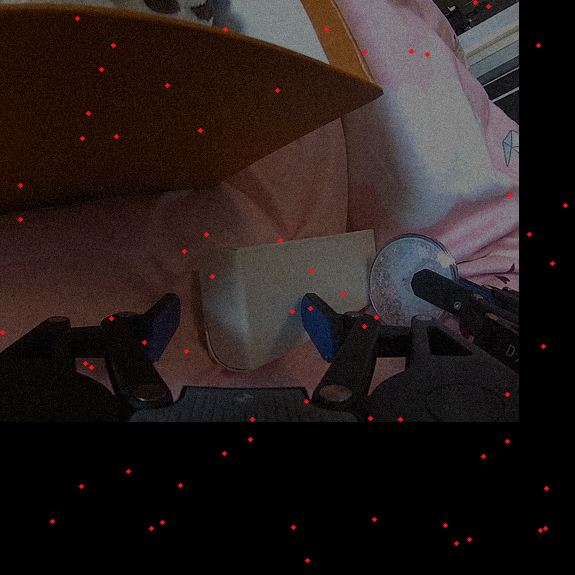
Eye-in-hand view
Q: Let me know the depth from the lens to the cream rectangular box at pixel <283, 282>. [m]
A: The camera is 0.151 m from the cream rectangular box at pixel <283, 282>.
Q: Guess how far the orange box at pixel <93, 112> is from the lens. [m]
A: The camera is 0.070 m from the orange box at pixel <93, 112>.
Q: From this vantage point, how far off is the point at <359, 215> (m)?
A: Its depth is about 0.246 m.
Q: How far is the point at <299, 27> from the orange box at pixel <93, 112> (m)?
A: About 0.105 m.
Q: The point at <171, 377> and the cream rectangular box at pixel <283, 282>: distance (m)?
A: Best guess: 0.071 m.
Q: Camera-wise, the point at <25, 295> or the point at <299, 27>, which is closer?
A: The point at <25, 295> is closer.
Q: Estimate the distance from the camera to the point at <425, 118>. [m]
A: The point at <425, 118> sits about 0.201 m away.
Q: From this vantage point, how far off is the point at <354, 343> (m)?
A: I'd say 0.080 m.
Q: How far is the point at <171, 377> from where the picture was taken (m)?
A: About 0.127 m from the camera.
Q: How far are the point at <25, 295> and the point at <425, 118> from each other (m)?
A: Estimated: 0.260 m.
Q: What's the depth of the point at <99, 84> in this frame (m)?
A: I'd estimate 0.060 m.
